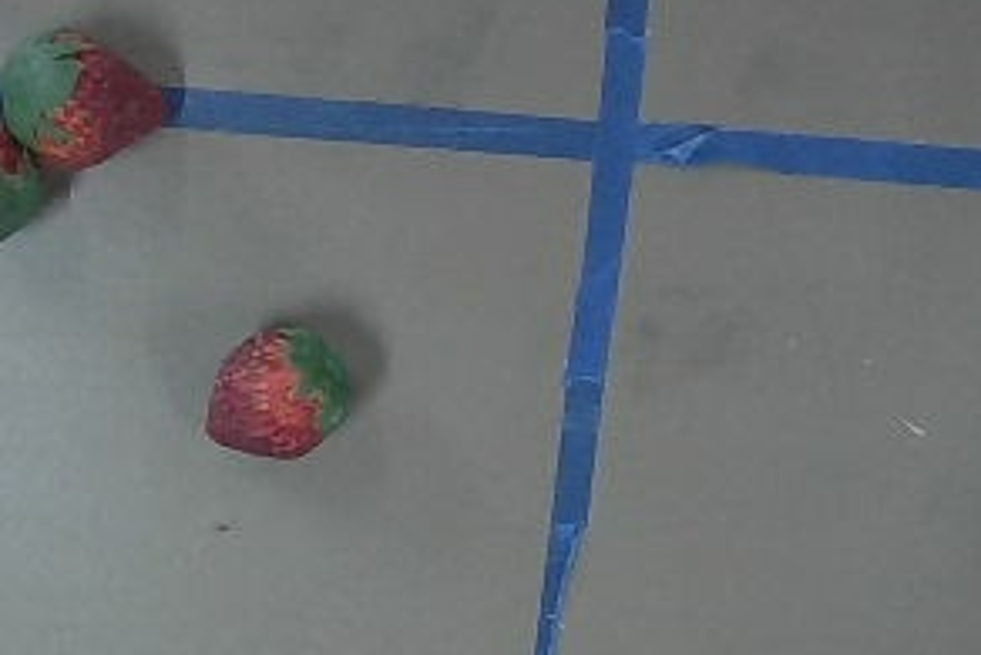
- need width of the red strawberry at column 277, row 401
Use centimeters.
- 3.2 cm.
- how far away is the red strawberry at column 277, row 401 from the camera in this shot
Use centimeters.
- 37.5 cm.
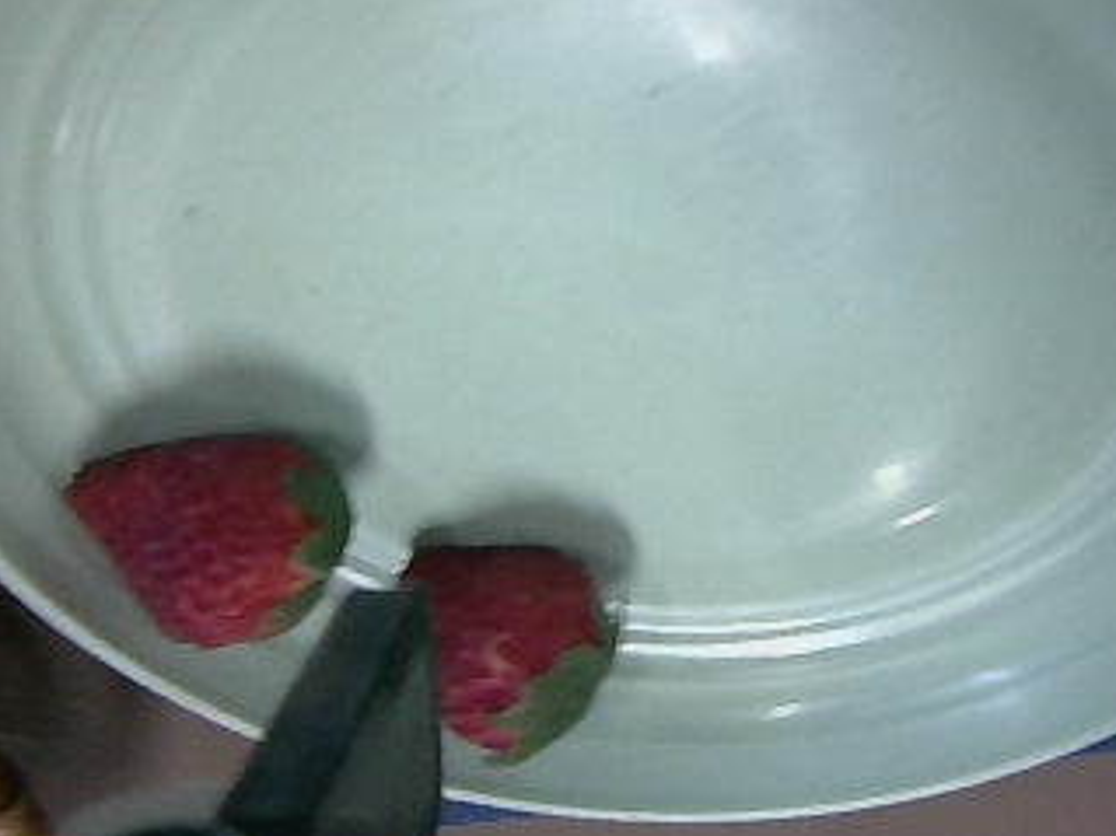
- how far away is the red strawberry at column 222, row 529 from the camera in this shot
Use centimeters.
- 22.6 cm.
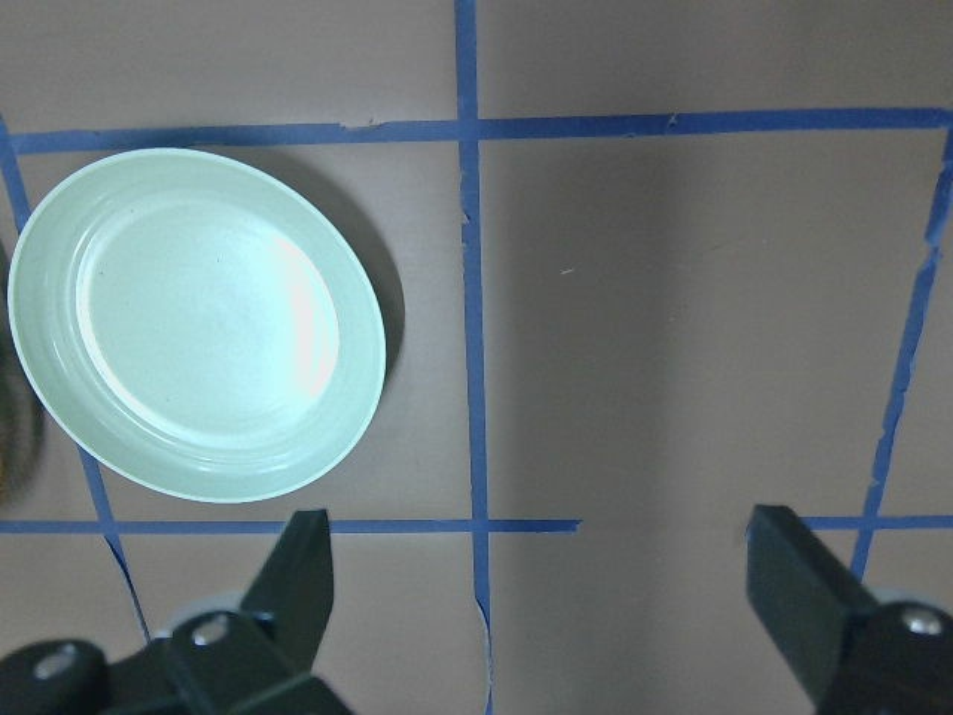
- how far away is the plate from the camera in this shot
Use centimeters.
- 38.0 cm.
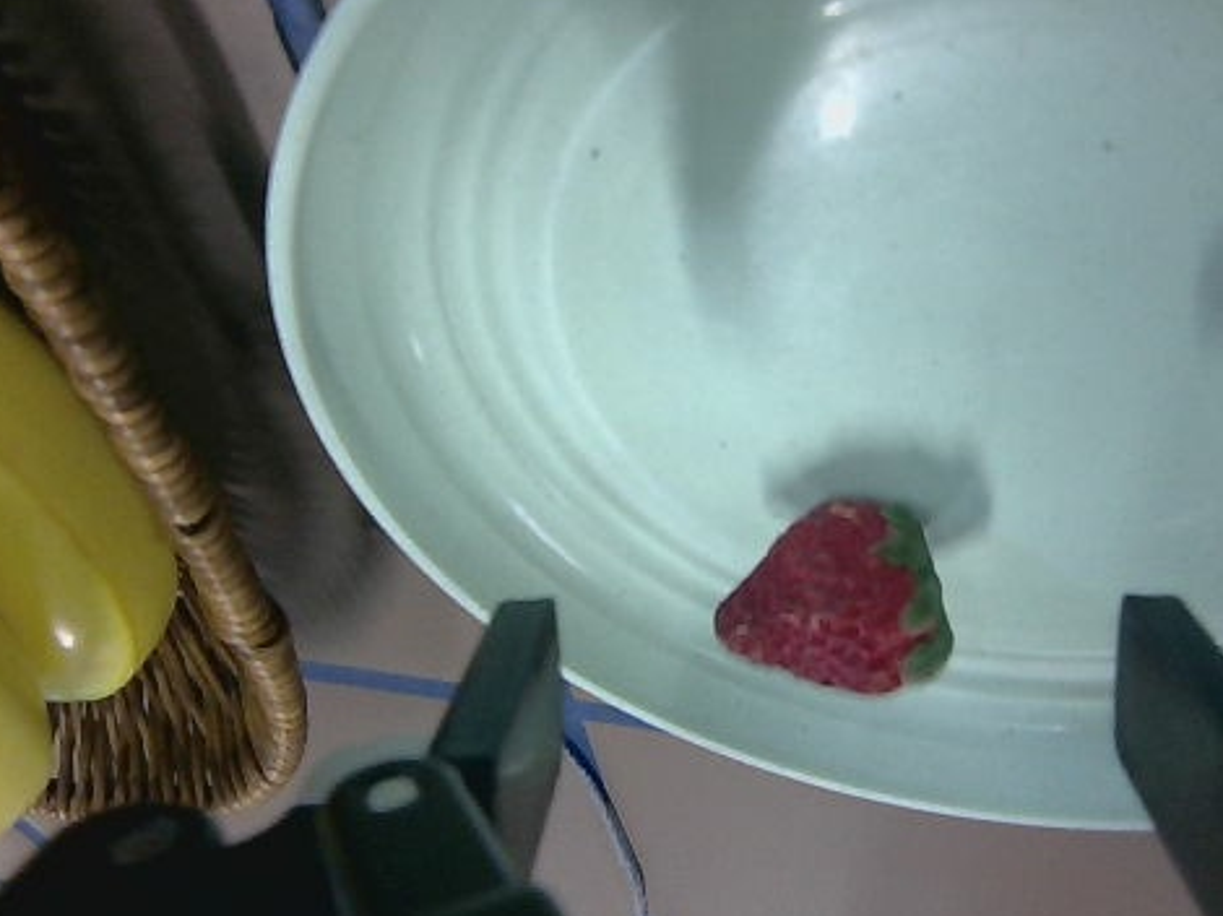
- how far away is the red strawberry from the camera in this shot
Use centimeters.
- 18.9 cm.
